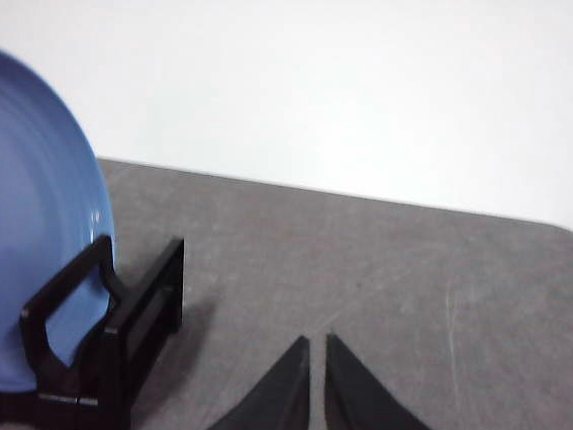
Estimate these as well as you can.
(1) Sharing only one half of the picture, right or left, which half would mostly show the blue plate located at (46,196)?
Solution: Left.
(2) If the image were rotated by four quarter turns, would the blue plate located at (46,196) sit on the left or right?
Solution: Left.
